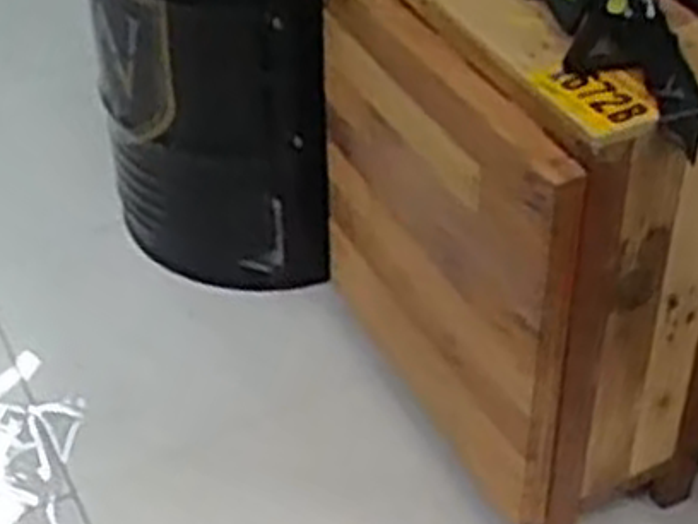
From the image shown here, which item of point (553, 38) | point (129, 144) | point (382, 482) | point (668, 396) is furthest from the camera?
point (129, 144)

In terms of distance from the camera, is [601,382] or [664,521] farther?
[664,521]

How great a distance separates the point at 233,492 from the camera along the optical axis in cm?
193.5

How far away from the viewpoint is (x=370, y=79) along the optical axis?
1720 mm

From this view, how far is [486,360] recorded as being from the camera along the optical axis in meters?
1.628

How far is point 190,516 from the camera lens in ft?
6.296

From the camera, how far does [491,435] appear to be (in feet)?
5.615

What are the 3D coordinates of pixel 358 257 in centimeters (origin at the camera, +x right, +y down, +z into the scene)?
(1.5, -0.7, 196.2)

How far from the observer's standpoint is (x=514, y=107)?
4.777 feet

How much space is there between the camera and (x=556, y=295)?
4.870ft

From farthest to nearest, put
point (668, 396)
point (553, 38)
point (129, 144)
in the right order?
point (129, 144) → point (668, 396) → point (553, 38)

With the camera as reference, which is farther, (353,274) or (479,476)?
(353,274)

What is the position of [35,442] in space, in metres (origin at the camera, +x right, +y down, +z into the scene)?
(-0.481, 0.277, 1.975)

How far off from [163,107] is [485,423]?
2.562ft

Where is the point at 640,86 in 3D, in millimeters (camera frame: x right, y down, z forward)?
(328, -197, 1422)

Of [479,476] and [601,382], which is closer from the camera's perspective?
[601,382]

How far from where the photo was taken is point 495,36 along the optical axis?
153.5 centimetres

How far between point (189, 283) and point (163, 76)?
17.05 inches

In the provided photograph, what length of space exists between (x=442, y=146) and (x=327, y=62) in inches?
13.99

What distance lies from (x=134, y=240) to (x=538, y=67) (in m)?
1.079

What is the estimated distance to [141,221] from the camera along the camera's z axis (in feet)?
7.594

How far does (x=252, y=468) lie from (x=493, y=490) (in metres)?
0.394

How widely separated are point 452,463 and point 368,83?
57.0 cm
